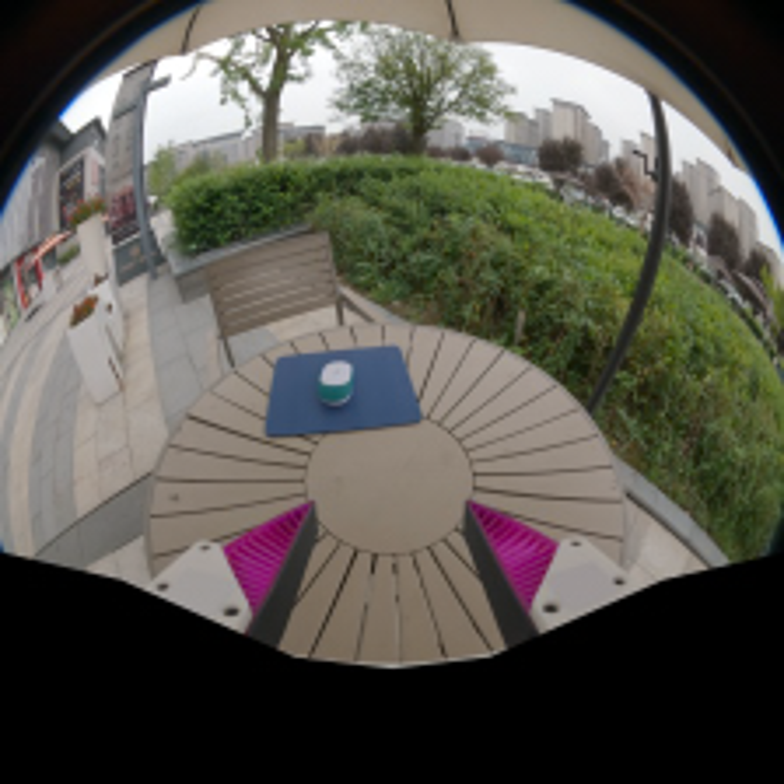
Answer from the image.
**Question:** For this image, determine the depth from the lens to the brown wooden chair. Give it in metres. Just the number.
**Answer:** 0.936

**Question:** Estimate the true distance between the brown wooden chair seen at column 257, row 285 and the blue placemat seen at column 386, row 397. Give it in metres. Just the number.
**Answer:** 0.715

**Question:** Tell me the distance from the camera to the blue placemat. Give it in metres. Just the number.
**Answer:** 0.529

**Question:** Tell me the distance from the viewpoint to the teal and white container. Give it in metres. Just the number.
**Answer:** 0.502

